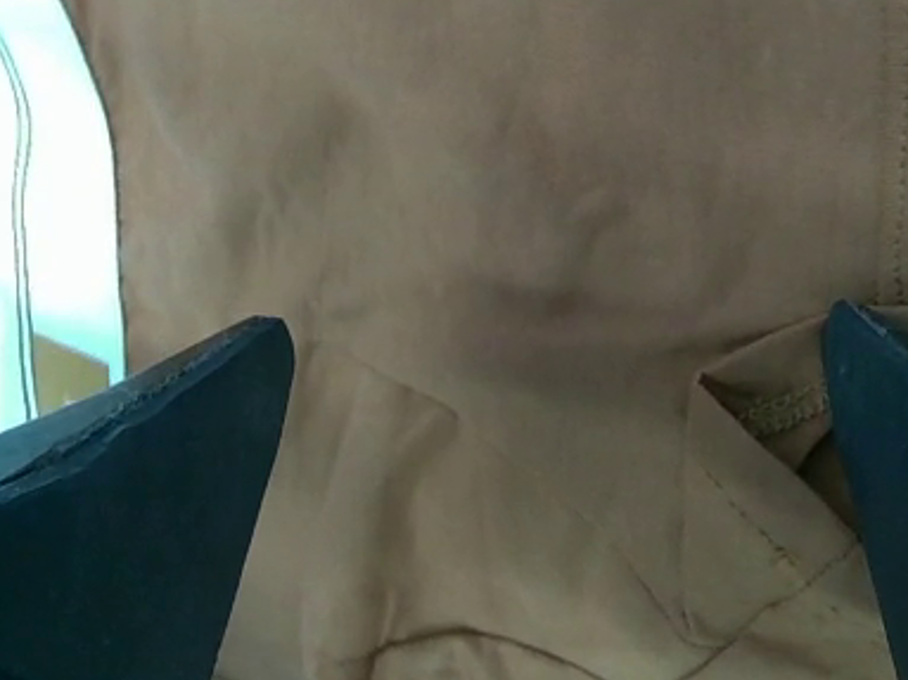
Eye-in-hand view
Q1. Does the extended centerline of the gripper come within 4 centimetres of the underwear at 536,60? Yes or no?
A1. yes

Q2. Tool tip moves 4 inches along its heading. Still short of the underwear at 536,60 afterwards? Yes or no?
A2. no

